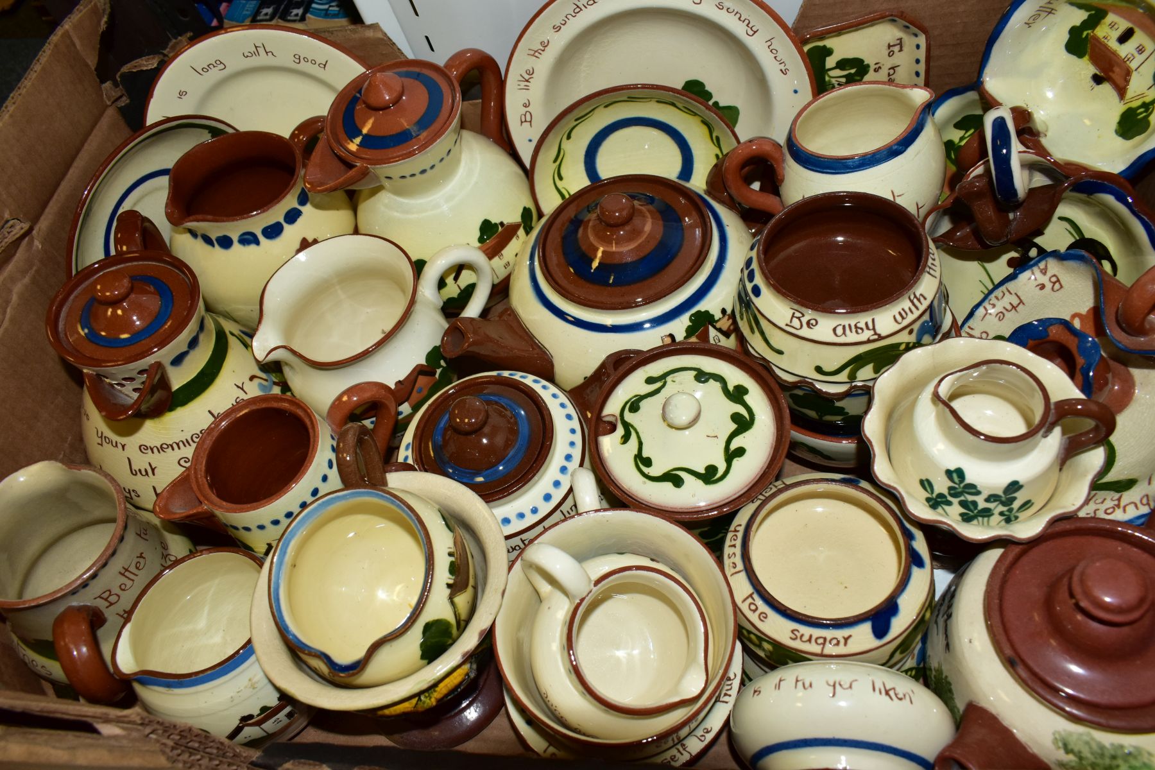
The cream ceramic bowl seen at 438,667 is at a depth of 51 cm.
The true width of the cream ceramic bowl seen at 438,667 is 13 cm.
Judging from the image, the cream glazed plate seen at 253,77 is about 15 cm long.
From where the picture was taken, the torquay motto ware pottery seen at 612,281 is about 63 cm away.
The estimated width of the brown teapot lid seen at 625,241 is 10 cm.
